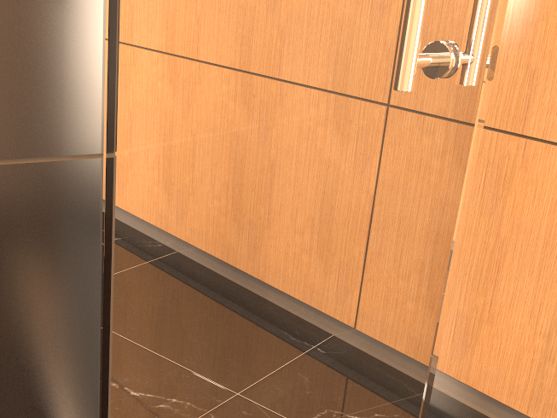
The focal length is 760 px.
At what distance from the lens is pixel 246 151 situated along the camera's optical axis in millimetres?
1284

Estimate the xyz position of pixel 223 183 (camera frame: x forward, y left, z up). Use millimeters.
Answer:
(1340, 97, 44)

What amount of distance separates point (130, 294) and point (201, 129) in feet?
1.52

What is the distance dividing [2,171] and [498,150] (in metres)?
1.45

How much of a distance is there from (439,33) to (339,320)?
17.9 inches

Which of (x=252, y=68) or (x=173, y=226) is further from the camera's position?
(x=173, y=226)

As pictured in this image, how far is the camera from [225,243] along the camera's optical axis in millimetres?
1360

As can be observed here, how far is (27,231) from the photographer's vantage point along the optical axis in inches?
62.2

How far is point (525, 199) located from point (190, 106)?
4.14 feet

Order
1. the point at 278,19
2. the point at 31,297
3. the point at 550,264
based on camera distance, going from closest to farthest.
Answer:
the point at 278,19 < the point at 31,297 < the point at 550,264

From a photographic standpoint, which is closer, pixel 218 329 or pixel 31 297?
pixel 218 329

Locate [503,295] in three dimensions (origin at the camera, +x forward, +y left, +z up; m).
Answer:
(2.36, -0.69, -0.27)

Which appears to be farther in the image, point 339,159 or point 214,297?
point 214,297

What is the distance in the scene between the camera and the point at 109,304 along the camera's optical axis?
1698 mm

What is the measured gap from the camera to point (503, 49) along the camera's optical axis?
7.39 feet

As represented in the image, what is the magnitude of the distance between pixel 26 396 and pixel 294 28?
1075mm

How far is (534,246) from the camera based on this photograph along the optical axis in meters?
2.27

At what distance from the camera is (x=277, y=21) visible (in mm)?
1187

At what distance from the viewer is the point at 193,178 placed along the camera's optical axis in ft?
4.60

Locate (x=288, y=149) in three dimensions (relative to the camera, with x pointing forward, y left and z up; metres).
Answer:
(1.21, -0.02, 0.09)

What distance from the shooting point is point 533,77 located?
2199 mm

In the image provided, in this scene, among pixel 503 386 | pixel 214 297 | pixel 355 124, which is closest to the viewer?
pixel 355 124

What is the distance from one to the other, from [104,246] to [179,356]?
0.33m
